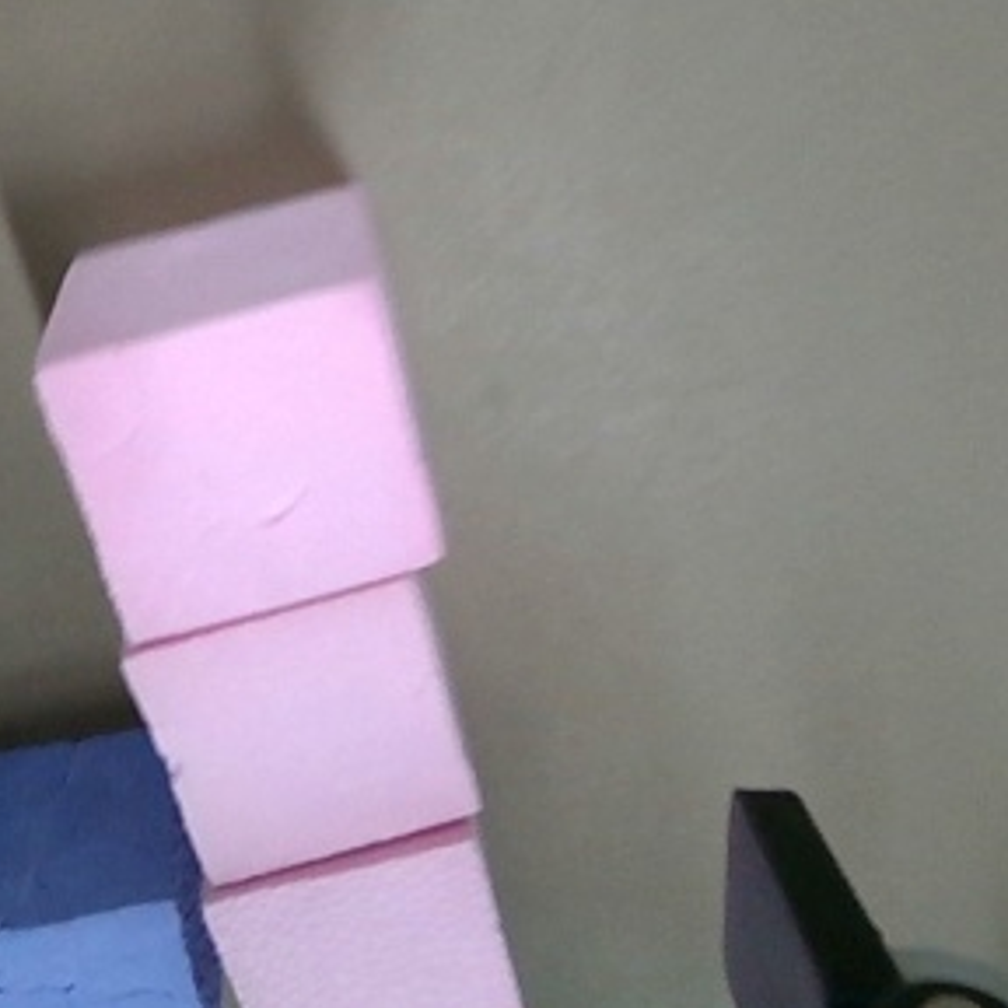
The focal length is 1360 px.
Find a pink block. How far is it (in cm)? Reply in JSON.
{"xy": [215, 372], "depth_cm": 23.6}
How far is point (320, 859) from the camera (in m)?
0.27
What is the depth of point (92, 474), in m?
0.24
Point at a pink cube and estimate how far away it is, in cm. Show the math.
Position in the image: (302, 722)
Edge pixels: (169, 770), (449, 695)
Apparent size = √((449 - 169)² + (770 - 695)²) = 290 px
Physical size ≈ 5.6 cm
Distance from the camera = focal length × physical size / apparent size = 1360 × 5.6 / 290 = 26.3 cm
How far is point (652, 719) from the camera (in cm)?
35.4
